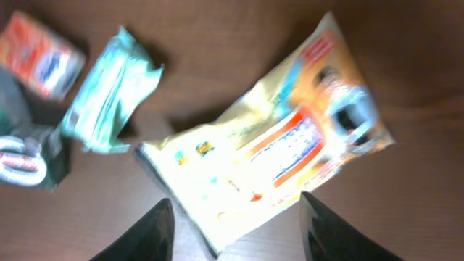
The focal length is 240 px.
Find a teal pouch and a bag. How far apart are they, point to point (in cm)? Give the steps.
Teal pouch: at (121, 82), depth ≈ 21.8 cm
Bag: at (235, 166), depth ≈ 20.3 cm
Offset across the image ≈ 13.1 cm
Depth offset = 21.8 − 20.3 = 1.5 cm
Total distance = √(offset across the image² + depth offset²) = √(13.1² + 1.5²) = 13.2 cm
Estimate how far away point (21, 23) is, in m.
0.233
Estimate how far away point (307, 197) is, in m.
0.087
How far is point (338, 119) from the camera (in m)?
0.200
